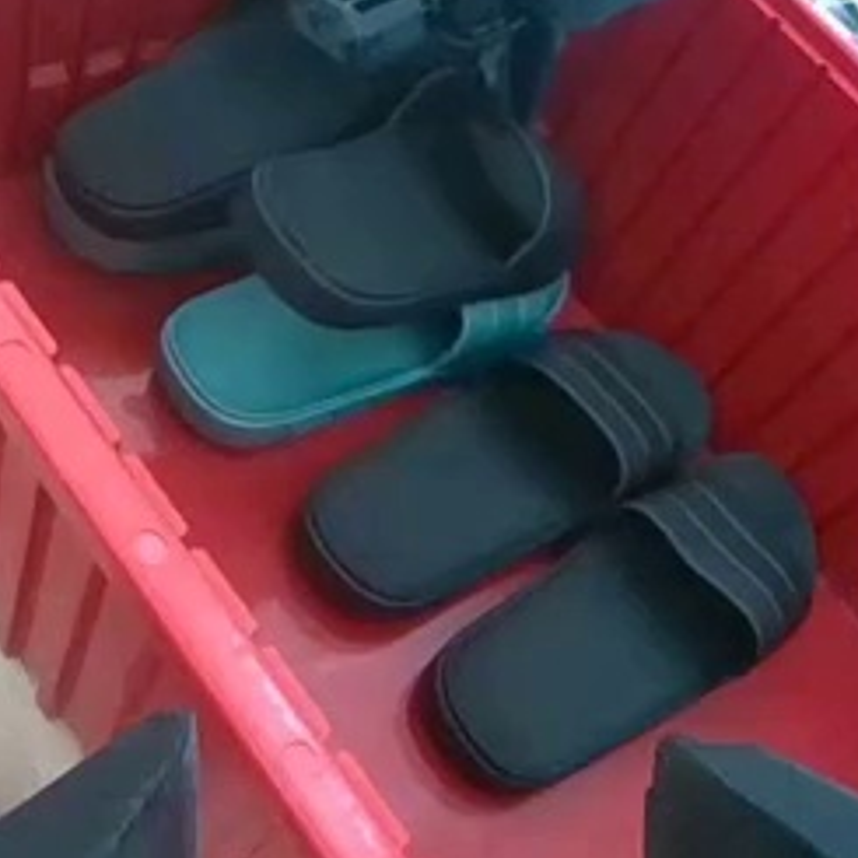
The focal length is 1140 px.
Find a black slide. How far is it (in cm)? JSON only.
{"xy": [670, 604], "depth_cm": 53.4}
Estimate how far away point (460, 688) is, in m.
0.497
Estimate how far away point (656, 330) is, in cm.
63.8
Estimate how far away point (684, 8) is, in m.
0.548
